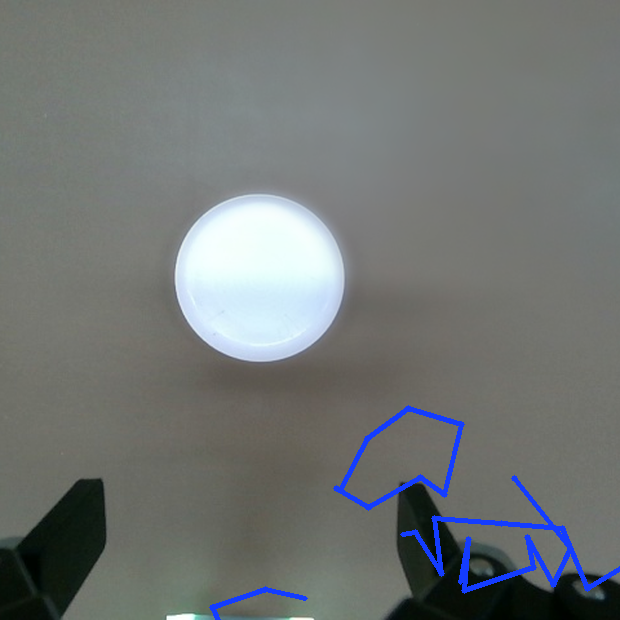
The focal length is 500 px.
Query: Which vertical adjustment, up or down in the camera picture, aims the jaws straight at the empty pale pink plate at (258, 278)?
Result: Up
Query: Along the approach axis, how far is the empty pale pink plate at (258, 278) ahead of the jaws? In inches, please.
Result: 15.6 inches
